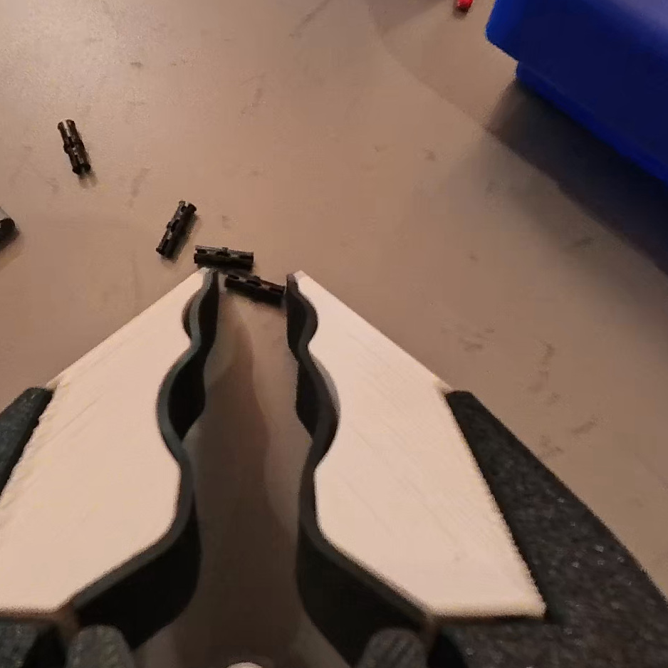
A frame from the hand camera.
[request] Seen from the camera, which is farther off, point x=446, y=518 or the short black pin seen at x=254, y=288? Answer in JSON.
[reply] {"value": "short black pin seen at x=254, y=288"}
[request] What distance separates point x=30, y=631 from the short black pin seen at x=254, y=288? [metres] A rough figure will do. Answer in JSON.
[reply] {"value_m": 0.10}
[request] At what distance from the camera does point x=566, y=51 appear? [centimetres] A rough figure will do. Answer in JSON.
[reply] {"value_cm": 14}
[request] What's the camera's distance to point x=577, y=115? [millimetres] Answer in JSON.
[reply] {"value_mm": 168}
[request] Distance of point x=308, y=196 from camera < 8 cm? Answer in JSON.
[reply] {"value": false}
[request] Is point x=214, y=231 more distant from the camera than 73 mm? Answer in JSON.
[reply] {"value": true}
